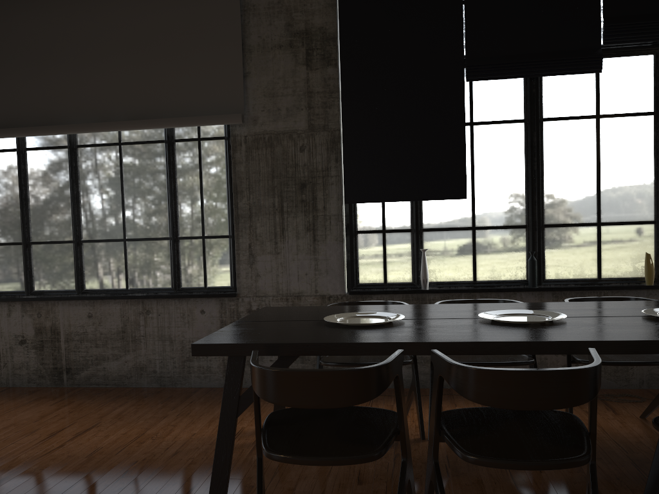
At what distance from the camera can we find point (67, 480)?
149 inches

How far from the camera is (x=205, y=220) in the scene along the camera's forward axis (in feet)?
19.9

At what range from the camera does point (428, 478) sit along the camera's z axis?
2922mm

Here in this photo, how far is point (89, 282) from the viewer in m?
6.29

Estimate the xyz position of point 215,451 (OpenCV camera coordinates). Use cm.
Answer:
(-63, 103, 314)

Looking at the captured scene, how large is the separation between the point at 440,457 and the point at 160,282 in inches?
142

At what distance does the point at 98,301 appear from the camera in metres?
6.18

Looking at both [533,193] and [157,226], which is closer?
[533,193]

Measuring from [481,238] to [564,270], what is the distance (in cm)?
86

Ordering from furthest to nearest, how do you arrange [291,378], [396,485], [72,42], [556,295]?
[72,42], [556,295], [396,485], [291,378]

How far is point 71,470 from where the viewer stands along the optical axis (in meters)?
3.94

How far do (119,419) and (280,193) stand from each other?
8.61 feet

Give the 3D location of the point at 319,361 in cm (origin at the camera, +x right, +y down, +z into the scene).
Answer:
(-8, 74, 443)

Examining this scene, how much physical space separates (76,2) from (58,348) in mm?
3694

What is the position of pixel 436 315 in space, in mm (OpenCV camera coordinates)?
(725, 339, 3861)

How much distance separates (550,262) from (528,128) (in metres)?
1.33

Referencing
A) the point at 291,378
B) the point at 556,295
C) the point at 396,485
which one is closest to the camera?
the point at 291,378

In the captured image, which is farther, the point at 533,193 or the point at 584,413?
the point at 533,193

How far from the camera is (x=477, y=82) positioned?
5.63m

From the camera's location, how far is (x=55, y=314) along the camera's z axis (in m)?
6.25

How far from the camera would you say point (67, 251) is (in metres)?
6.30

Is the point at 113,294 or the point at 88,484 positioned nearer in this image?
the point at 88,484

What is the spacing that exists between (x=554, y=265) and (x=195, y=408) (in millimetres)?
3727
